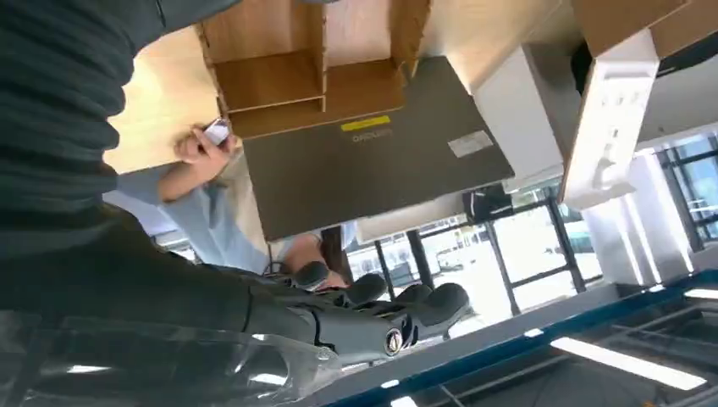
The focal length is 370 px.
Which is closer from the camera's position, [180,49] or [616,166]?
[180,49]

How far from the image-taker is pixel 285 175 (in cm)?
48.4

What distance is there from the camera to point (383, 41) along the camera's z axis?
1.272 ft

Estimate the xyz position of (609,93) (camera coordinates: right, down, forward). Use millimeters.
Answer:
(372, -168, 542)

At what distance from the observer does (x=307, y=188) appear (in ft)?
1.57

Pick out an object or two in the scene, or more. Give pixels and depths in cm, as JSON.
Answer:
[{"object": "box", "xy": [308, 73], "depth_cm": 35.8}]

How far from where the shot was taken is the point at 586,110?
1.738 feet

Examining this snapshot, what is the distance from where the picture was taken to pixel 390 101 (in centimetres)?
39.7

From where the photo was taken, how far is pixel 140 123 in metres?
0.55

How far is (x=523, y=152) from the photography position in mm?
727

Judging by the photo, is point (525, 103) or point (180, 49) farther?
point (525, 103)

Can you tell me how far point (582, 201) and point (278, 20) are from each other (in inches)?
20.87

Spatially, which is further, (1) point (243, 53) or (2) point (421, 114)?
(2) point (421, 114)

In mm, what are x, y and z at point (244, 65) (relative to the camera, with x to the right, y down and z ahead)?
(-112, -135, 352)

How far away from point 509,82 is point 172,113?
0.61 metres

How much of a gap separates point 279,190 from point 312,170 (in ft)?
0.17

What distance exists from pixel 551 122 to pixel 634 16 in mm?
223

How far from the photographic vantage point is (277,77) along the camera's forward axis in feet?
1.16
